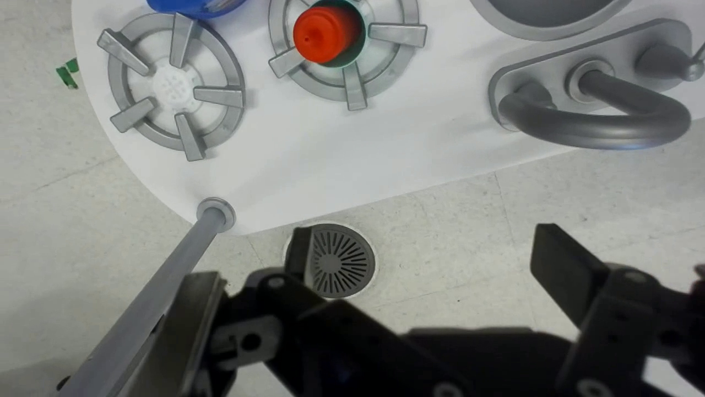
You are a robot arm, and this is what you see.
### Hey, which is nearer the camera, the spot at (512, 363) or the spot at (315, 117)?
spot at (512, 363)

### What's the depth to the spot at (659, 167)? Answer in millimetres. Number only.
904

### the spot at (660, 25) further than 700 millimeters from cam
no

